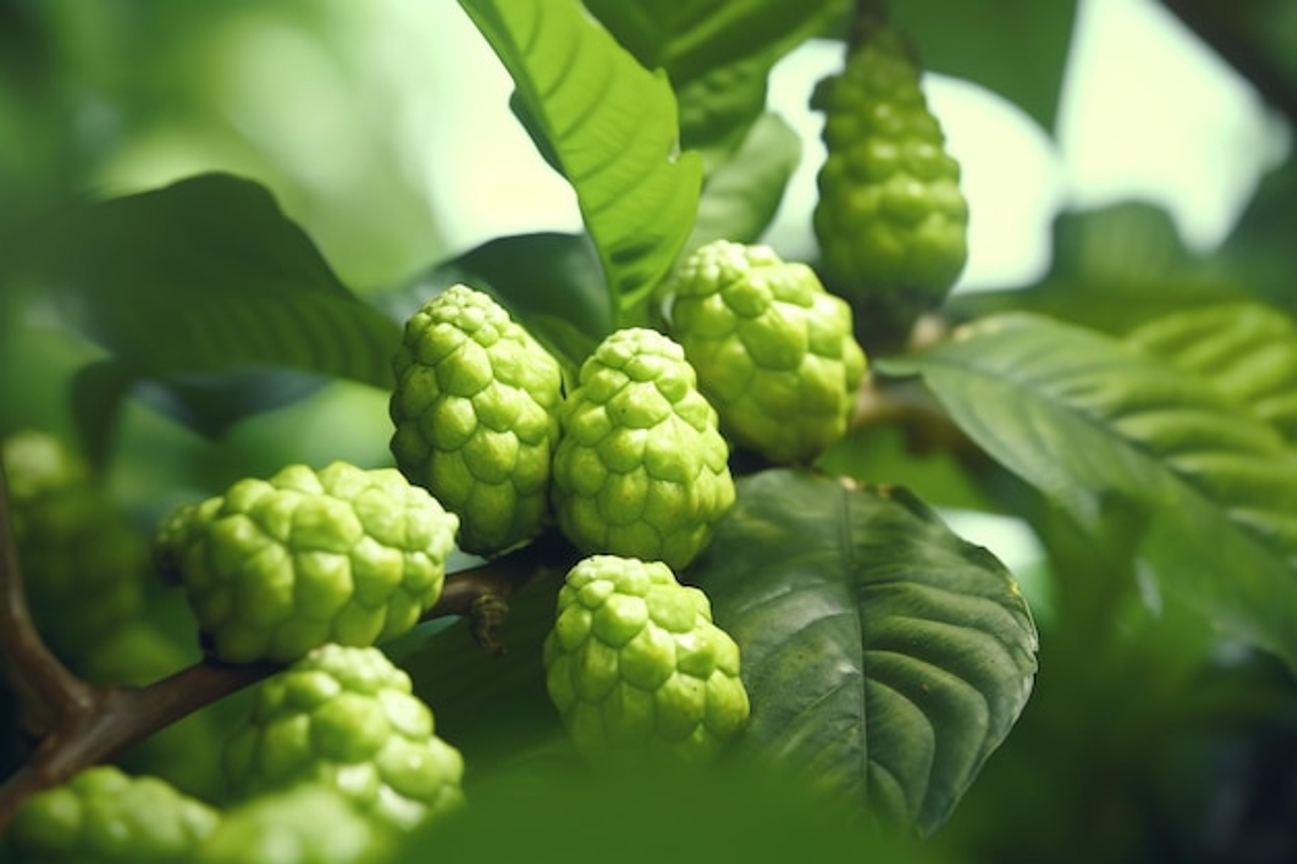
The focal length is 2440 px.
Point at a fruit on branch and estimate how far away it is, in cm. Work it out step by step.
Location: (887, 185)
Edge pixels: (871, 25), (900, 324)
Apparent span = √((900 - 871)² + (324 - 25)²) = 300 px
Real span ≈ 8.0 cm
Depth = focal length · real span / apparent span = 2440 · 8.0 / 300 = 65.1 cm
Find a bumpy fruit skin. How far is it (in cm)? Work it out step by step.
Location: (307, 560)
Edge pixels: (166, 572), (452, 541)
Apparent span = √((452 - 166)² + (572 - 541)²) = 288 px
Real span ≈ 5.9 cm
Depth = focal length · real span / apparent span = 2440 · 5.9 / 288 = 50.0 cm
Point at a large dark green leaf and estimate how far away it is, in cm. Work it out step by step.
Location: (867, 641)
Edge pixels: (742, 483), (974, 773)
Apparent span = √((974 - 742)² + (773 - 483)²) = 371 px
Real span ≈ 8.3 cm
Depth = focal length · real span / apparent span = 2440 · 8.3 / 371 = 54.6 cm
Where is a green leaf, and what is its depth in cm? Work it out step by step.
Location: (206, 286)
Edge pixels: (32, 237), (396, 336)
Apparent span = √((396 - 32)² + (336 - 237)²) = 377 px
Real span ≈ 10.0 cm
Depth = focal length · real span / apparent span = 2440 · 10.0 / 377 = 64.7 cm
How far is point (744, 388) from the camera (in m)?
0.586
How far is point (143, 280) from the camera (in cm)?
65.2
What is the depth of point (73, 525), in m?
0.634
